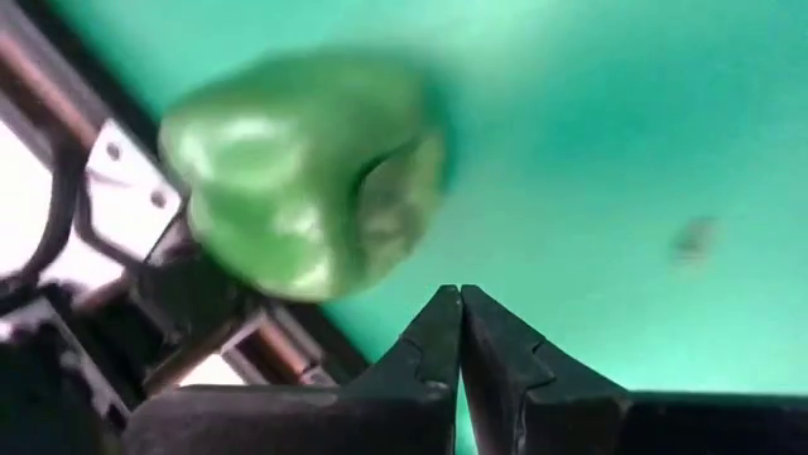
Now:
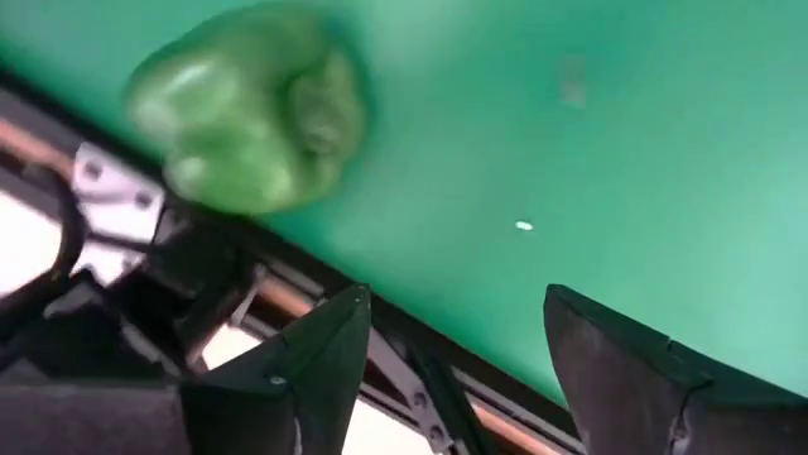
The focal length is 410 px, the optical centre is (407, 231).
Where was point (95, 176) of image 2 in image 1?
[114, 158]
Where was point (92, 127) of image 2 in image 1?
[130, 102]
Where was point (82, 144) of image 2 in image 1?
[110, 120]
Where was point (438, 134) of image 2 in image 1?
[514, 260]
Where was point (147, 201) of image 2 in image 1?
[161, 202]
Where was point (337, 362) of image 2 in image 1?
on the gripper
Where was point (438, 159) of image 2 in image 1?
[502, 284]
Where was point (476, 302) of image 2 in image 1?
hidden
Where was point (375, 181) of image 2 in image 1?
[420, 276]
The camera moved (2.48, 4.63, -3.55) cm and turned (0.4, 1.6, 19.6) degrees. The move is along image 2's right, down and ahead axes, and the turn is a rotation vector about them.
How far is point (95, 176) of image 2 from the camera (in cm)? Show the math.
Match in image 1: (114, 158)
Lens distortion: small
Without the rotation = (114, 158) rotated by (-0.4, -1.6, -19.6) degrees = (89, 266)
Shift in y = 266 - 176 = 90 px
Pixels from centre = 266 - 231 = 35 px
Depth = (focal length · move down - pixels from centre · move ahead) / shift = (410 · 4.63 - 35 · (-3.55)) / 90 = (1898.3 - (-124.25)) / 90 = 2022.55 / 90 = 22.5 cm
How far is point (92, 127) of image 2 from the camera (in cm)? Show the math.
Match in image 1: (130, 102)
Lens distortion: small
Without the rotation = (130, 102) rotated by (-0.4, -1.6, -19.6) degrees = (86, 207)
Shift in y = 207 - 127 = 80 px
Pixels from centre = 207 - 231 = -24 px
Depth = (focal length · move down - pixels from centre · move ahead) / shift = (410 · 4.63 - (-24) · (-3.55)) / 80 = (1898.3 - 85.2) / 80 = 1813.1 / 80 = 22.7 cm
